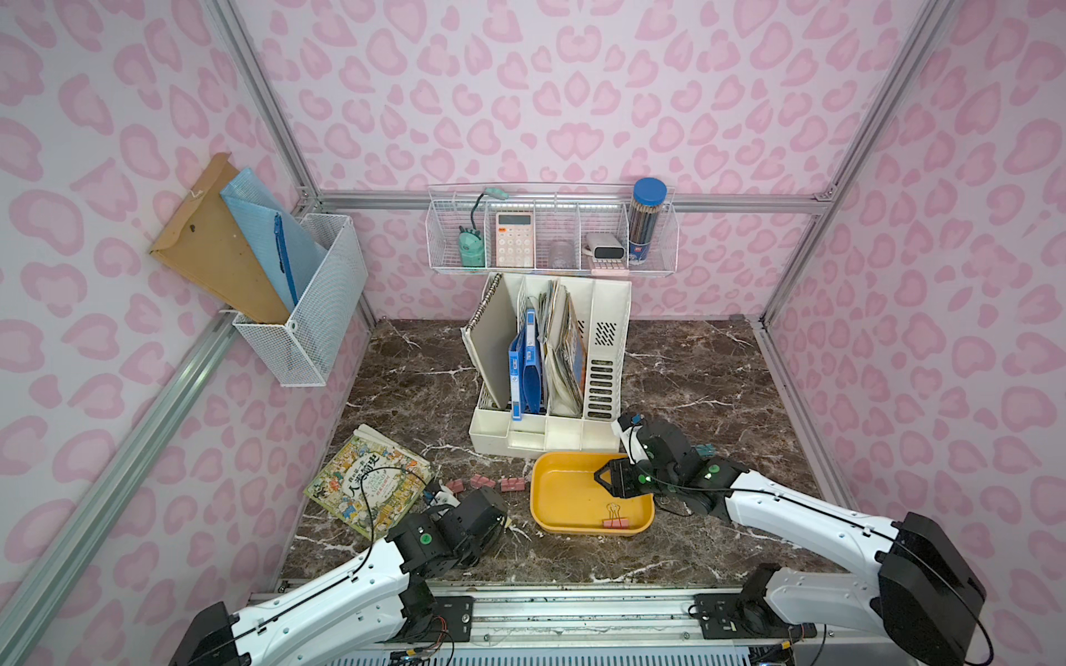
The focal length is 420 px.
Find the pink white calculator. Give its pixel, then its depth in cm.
(514, 238), 96.8 cm
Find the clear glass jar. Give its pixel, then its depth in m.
(561, 254), 0.972 m
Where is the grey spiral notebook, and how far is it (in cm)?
(488, 331), 83.0 cm
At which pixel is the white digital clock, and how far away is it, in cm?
(603, 248), 88.6 cm
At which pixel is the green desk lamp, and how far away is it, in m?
(471, 245), 0.924 m
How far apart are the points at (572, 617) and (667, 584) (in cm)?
19.0
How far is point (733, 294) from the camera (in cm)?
121.3
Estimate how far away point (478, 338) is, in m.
0.841
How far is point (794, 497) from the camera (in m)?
0.524
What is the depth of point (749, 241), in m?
1.078
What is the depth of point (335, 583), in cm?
49.3
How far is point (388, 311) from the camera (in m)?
1.249
